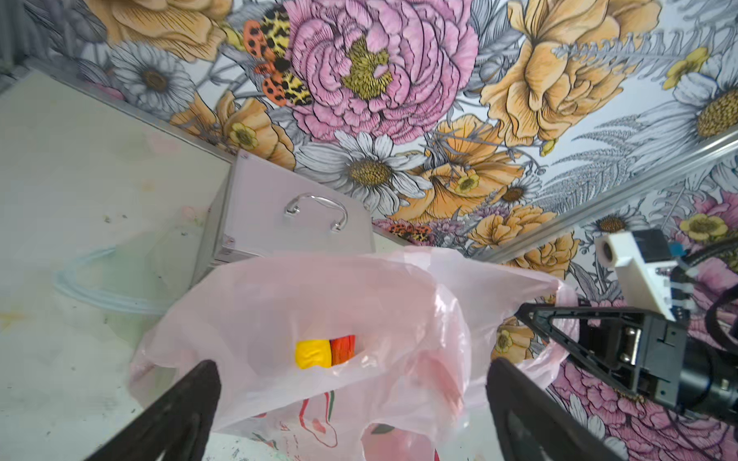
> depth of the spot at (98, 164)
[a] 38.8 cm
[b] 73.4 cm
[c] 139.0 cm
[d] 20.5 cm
[a] 38.8 cm
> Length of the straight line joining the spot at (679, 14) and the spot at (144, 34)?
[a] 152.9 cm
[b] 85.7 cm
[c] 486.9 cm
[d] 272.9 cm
[b] 85.7 cm
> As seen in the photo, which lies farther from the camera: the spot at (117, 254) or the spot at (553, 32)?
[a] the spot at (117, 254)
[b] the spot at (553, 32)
[b] the spot at (553, 32)
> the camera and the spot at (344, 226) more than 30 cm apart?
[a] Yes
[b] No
[a] Yes
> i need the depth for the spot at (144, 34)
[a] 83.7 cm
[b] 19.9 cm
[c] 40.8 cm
[c] 40.8 cm
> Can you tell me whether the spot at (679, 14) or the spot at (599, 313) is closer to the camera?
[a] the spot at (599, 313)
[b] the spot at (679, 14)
[a] the spot at (599, 313)
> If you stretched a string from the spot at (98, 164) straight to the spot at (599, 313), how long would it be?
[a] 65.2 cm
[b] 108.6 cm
[a] 65.2 cm
